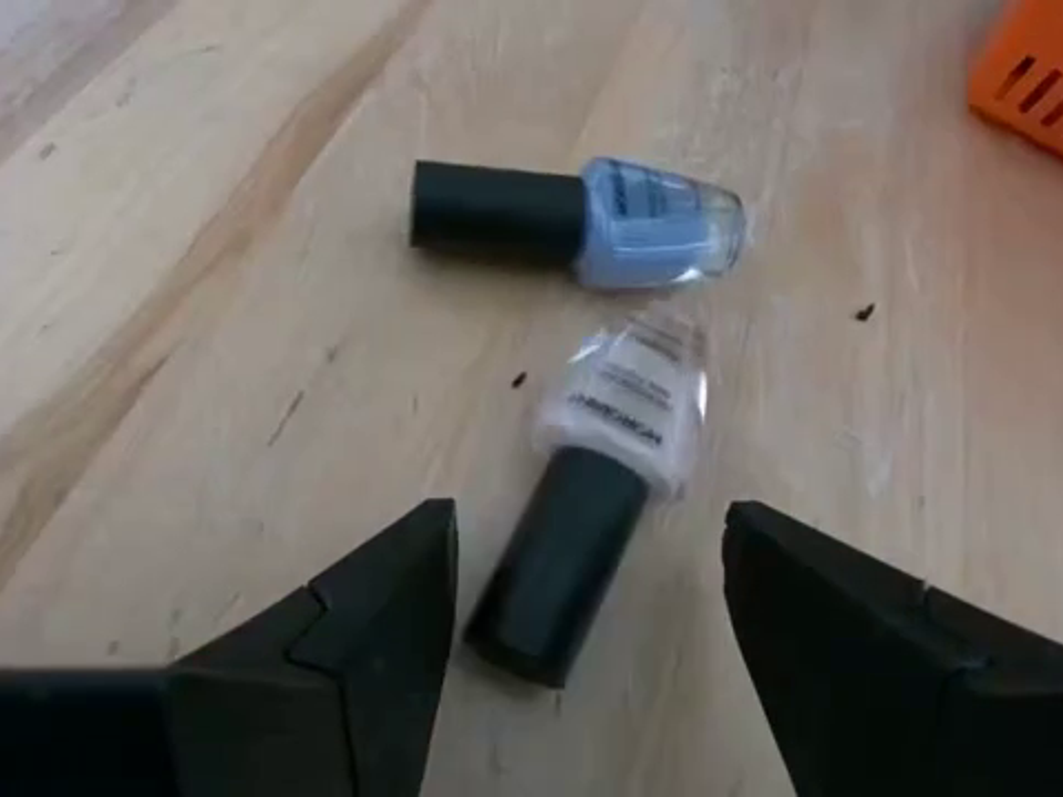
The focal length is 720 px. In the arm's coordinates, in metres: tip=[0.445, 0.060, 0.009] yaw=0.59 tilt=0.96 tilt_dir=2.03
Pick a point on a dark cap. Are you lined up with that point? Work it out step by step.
Dark cap: pixel (545, 581)
Spot straight below the gripper: (586, 525)
Offset right in the image ≈ -0.008 m
Offset up in the image ≈ -0.010 m
Image right, in the arm's axes = (cos(yaw), sin(yaw)) = (cos(0.59), sin(0.59)) = (0.831, 0.556)
Image up, in the arm's axes = (-sin(yaw), cos(yaw)) = (-0.556, 0.831)
Move = offset right · image right + offset up · image up = -0.008 · (0.831, 0.556) + (-0.010) · (-0.556, 0.831) = (-0.001, -0.013) m
Target = tip + move = (0.445, 0.060) + (-0.001, -0.013) = (0.444, 0.047) m
Length of the move = √((-0.001)² + (-0.013)²) = 0.013 m
Lined up (within 0.02 m)? 0.013 < 0.02, so yes
